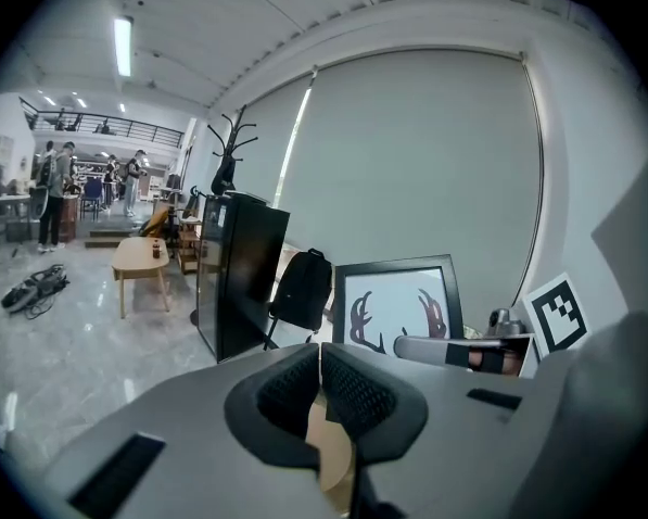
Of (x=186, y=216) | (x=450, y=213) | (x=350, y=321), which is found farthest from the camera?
(x=186, y=216)

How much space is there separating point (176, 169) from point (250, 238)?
174.33 inches

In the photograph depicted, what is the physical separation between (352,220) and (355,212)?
59 mm

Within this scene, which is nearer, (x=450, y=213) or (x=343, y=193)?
(x=450, y=213)

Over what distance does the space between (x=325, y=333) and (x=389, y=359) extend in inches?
40.07

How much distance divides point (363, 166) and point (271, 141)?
45.66 inches

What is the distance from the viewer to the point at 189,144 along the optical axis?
9.440ft

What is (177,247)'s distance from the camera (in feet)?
7.332

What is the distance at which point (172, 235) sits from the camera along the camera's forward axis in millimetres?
2106

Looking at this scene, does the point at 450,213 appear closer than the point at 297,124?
Yes

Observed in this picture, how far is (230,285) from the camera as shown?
823 millimetres

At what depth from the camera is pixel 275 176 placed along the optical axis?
4.747ft

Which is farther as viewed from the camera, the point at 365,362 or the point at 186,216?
the point at 186,216

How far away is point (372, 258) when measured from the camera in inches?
37.50

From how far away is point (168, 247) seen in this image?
2163mm

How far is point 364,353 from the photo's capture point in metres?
0.090

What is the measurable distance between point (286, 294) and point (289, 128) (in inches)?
61.43

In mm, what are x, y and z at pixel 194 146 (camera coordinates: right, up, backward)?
(-3000, 2693, -2793)

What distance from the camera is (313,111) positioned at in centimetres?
119.5

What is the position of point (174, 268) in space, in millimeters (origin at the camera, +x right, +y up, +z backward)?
(-2093, -120, -1814)

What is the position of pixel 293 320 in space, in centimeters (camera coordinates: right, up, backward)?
(-19.0, -38.6, -98.3)

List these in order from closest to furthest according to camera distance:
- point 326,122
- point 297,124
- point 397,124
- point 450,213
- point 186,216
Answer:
1. point 450,213
2. point 397,124
3. point 326,122
4. point 297,124
5. point 186,216

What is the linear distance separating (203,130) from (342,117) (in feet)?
12.091
